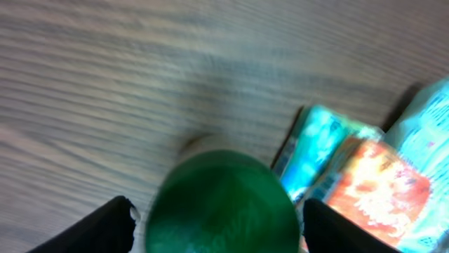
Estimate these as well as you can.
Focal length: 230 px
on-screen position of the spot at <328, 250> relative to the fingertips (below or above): Below
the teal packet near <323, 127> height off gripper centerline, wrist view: Up: 0.4 cm
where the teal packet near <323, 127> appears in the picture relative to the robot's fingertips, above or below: Above
